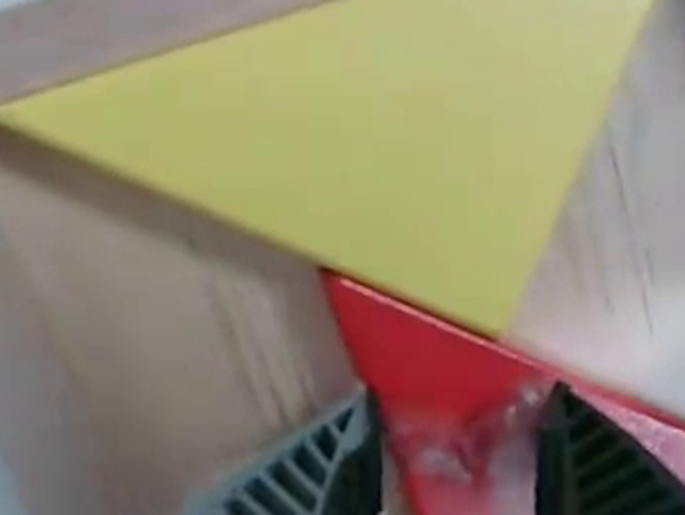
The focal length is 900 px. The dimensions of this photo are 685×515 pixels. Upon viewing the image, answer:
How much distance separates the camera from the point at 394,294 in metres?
0.130

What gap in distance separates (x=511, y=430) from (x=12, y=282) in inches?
2.94

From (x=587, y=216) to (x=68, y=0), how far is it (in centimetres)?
7.9

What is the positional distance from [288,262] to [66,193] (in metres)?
0.031

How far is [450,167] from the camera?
0.127 metres

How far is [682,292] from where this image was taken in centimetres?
14.3

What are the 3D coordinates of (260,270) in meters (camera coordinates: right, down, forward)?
(-0.012, 0.002, 0.130)

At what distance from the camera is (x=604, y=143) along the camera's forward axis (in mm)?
135

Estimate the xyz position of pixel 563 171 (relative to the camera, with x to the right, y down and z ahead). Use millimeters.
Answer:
(32, -13, 130)

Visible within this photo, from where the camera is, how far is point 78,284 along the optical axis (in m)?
0.126

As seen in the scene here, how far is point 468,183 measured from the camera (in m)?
0.128

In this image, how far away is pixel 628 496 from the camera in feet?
0.340

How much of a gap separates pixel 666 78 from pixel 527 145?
0.086ft

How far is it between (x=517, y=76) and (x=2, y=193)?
71mm

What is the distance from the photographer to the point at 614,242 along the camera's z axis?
0.455 ft

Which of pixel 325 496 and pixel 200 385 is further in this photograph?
pixel 200 385

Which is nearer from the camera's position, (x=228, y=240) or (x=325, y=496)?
(x=325, y=496)

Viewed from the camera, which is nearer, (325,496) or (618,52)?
(325,496)

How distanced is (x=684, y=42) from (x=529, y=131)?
30mm

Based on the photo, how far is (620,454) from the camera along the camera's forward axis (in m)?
0.111

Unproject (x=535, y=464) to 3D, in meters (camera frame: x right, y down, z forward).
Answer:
(0.030, 0.032, 0.139)
